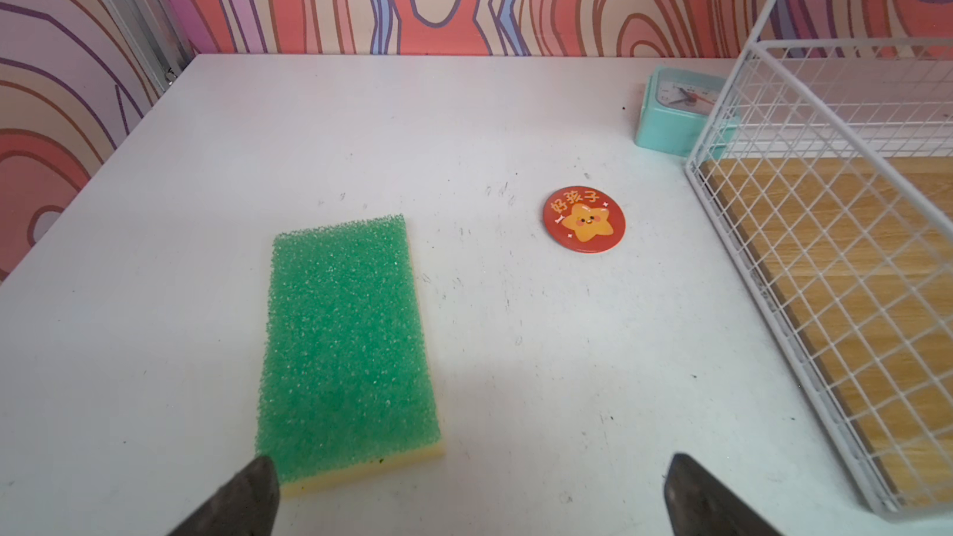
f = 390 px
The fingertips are 3in off the table.
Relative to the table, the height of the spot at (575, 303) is 0in.
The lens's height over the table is 7in.
